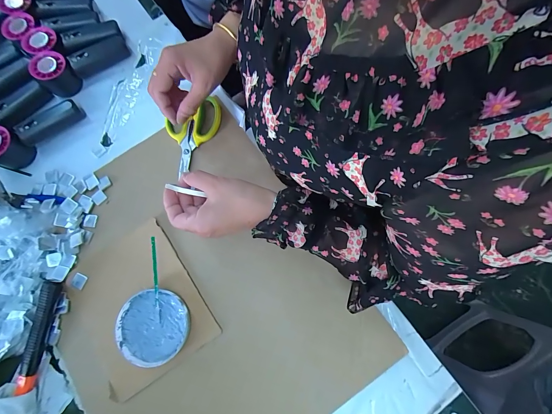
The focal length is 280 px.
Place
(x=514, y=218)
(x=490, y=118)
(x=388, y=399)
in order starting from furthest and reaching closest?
1. (x=388, y=399)
2. (x=514, y=218)
3. (x=490, y=118)

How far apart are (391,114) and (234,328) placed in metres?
0.368

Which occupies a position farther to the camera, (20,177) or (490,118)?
(20,177)

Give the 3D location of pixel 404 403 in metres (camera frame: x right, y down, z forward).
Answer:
(0.173, 0.265, 0.375)

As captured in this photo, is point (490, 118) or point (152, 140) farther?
point (152, 140)

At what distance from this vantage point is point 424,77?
133mm

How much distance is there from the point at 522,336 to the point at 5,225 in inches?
59.15

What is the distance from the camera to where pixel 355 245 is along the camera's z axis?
310 millimetres

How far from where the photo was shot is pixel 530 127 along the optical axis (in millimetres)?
106

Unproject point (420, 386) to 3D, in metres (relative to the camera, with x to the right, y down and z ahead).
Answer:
(0.196, 0.243, 0.378)

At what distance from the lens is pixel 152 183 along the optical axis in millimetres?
491

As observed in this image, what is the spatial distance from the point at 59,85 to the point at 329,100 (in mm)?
558

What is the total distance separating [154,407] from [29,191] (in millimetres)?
400

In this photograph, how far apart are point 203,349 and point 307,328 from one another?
15.2cm

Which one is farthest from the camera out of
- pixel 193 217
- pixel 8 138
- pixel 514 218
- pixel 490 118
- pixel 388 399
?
pixel 8 138

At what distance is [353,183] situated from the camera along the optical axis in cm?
21.3

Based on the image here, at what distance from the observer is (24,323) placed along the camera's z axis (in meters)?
0.402

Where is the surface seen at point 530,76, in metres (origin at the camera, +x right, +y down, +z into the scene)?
(0.094, -0.048, 0.103)

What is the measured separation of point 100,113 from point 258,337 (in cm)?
47.3

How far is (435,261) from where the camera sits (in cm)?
21.7

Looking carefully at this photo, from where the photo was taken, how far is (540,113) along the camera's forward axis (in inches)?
4.10

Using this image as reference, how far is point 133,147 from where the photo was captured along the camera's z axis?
49.1cm

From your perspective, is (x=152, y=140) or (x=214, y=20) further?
(x=152, y=140)
